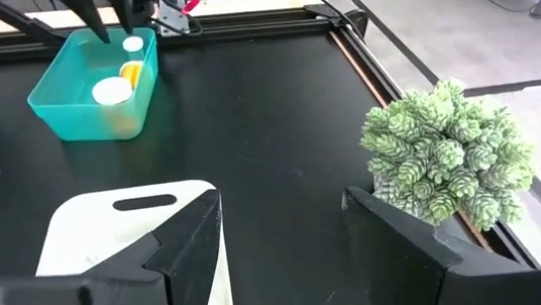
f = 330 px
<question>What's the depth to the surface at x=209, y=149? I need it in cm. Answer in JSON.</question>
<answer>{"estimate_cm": 42.2}</answer>
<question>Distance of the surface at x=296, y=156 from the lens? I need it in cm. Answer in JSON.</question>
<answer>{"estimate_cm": 42.2}</answer>
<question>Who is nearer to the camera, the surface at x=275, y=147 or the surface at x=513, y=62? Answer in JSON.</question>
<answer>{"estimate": "surface at x=275, y=147"}</answer>
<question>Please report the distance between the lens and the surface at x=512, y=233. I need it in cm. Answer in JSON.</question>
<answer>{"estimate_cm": 33.6}</answer>
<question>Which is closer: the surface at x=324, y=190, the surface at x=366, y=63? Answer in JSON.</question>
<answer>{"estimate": "surface at x=324, y=190"}</answer>
